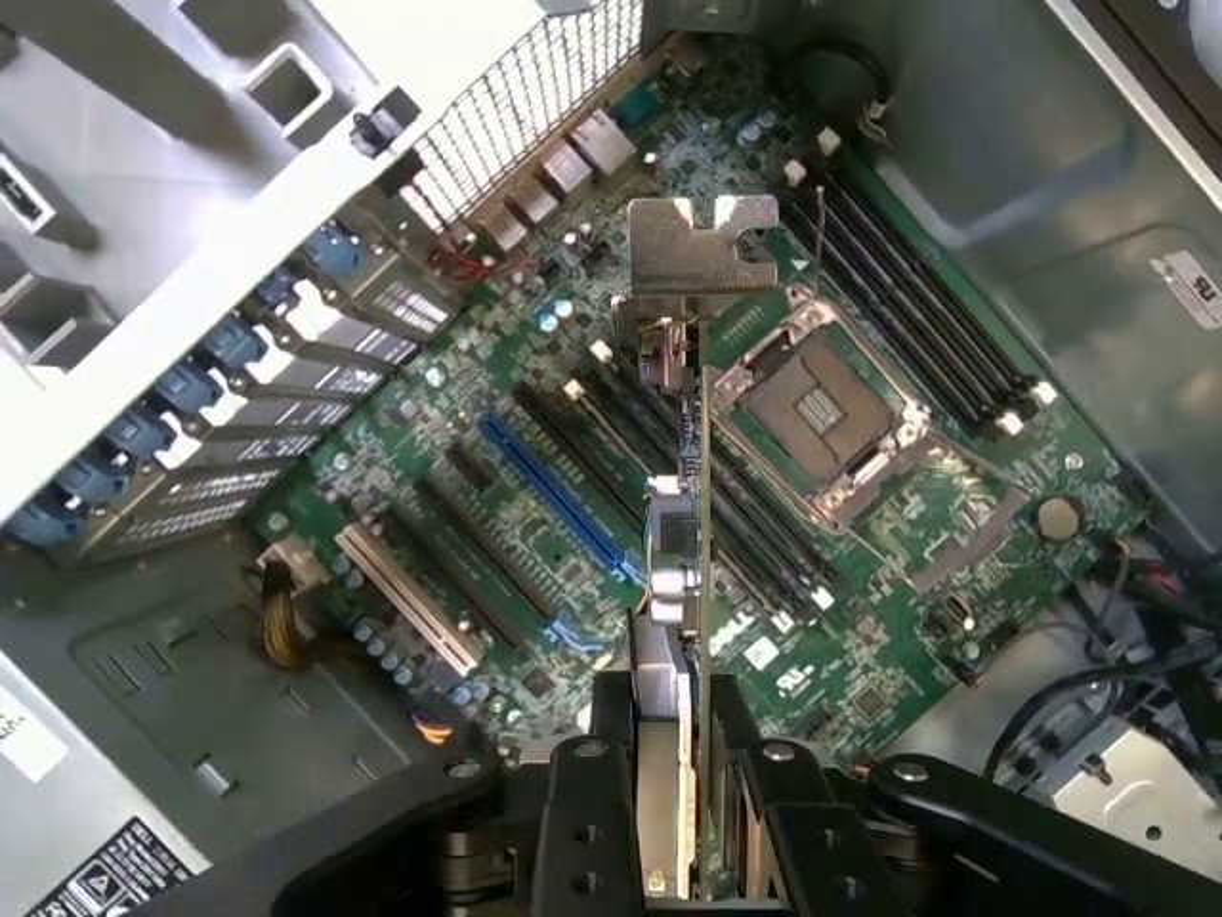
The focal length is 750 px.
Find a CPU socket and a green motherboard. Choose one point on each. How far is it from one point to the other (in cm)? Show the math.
CPU socket: at (829, 421), depth ≈ 34.4 cm
Green motherboard: at (842, 673), depth ≈ 35.1 cm
Difference in the image plane ≈ 11.8 cm
Depth difference = 35.1 - 34.4 = 0.7 cm
Straight-line distance = √(difference in the image plane² + depth difference²) = √(11.8² + 0.7²) = 11.8 cm
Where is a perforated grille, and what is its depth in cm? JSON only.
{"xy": [493, 125], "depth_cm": 25.2}
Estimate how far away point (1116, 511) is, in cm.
34.8
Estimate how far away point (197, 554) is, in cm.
31.1
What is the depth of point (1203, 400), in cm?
27.2
